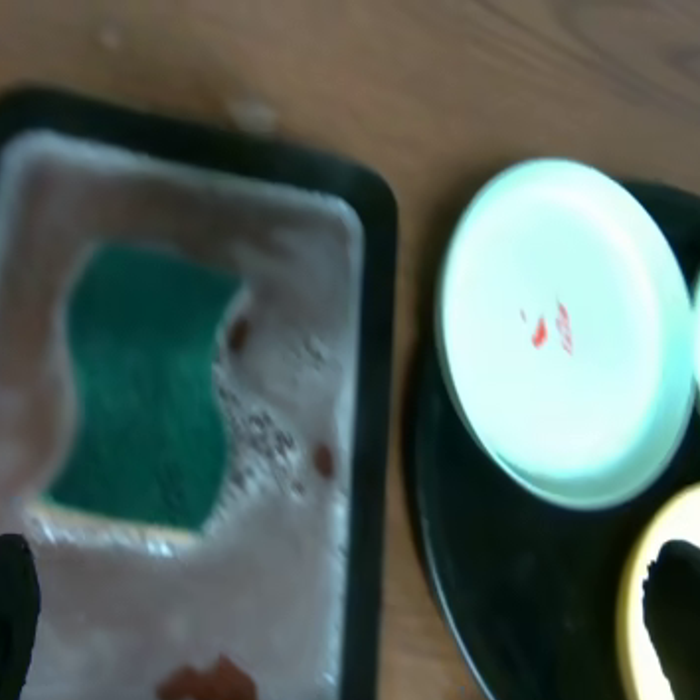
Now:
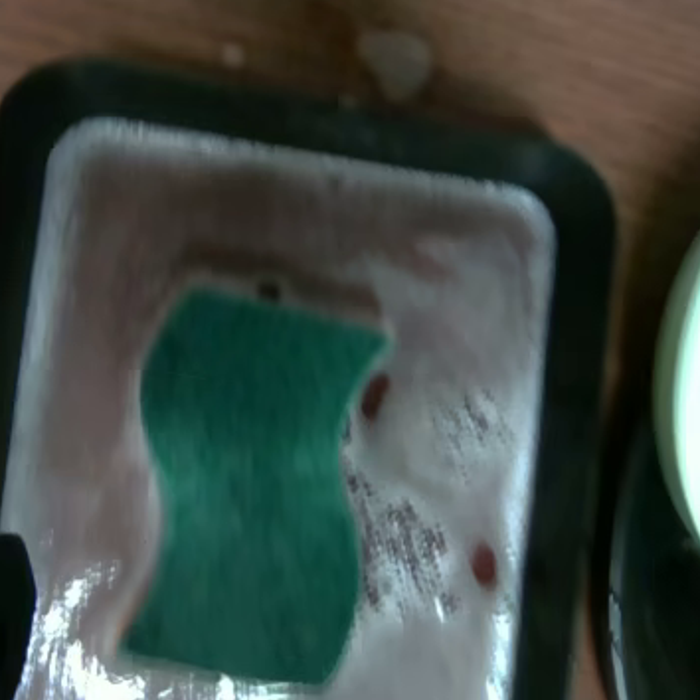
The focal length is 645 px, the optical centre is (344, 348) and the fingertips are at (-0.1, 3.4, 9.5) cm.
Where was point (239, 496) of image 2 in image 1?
[139, 385]
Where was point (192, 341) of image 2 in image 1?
[105, 279]
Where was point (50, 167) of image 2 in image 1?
[2, 162]
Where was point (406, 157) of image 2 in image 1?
[259, 171]
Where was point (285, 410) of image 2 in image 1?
[172, 327]
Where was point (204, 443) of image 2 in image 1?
[112, 351]
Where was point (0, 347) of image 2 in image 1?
out of view
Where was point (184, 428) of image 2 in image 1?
[98, 340]
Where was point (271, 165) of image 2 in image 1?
[165, 174]
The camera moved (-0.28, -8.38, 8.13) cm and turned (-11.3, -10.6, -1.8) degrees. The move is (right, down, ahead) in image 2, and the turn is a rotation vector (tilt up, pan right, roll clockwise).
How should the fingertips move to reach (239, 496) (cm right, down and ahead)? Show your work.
In image 1: (139, 385)
Lens distortion: small
Without the rotation = (139, 385) rotated by (11.3, 10.6, 1.8) degrees = (265, 253)
Shift in y = 253 - 496 = -243 px
Pixels from centre = 253 - 348 = -95 px
Depth = (focal length × move down - pixels from centre × move ahead) / shift = (645 × (-8.38) - (-95) × 8.13) / (-243) = (-5405.1 - (-772.35)) / (-243) = -4632.75 / (-243) = 19.1 cm
Right of the camera = (x - centre x) × depth / focal length = (239 - 344) × 19.1 / 645 = -3.1 cm
Down from the camera = (y - centre y) × depth / focal length = (496 - 348) × 19.1 / 645 = 4.4 cm
Offset = (right, down, depth) - fingertips = (-3.1, 4.4, 19.1) - (-0.1, 3.4, 9.5) = (-3.0, 1.0, 9.6) cm
If I closed now, would that point be between the fingertips? no
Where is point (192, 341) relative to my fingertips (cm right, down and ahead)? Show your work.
In image 1: (105, 279)
Lens distortion: small
Without the rotation = (105, 279) rotated by (11.3, 10.6, 1.8) degrees = (231, 147)
Shift in y = 147 - 341 = -194 px
Pixels from centre = 147 - 348 = -201 px
Depth = (focal length × move down - pixels from centre × move ahead) / shift = (645 × (-8.38) - (-201) × 8.13) / (-194) = (-5405.1 - (-1634.13)) / (-194) = -3770.97 / (-194) = 19.4 cm
Right of the camera = (x - centre x) × depth / focal length = (192 - 344) × 19.4 / 645 = -4.6 cm
Down from the camera = (y - centre y) × depth / focal length = (341 - 348) × 19.4 / 645 = -0.2 cm
Offset = (right, down, depth) - fingertips = (-4.6, -0.2, 19.4) - (-0.1, 3.4, 9.5) = (-4.5, -3.6, 9.9) cm
If I closed now, would that point be between the fingertips? no
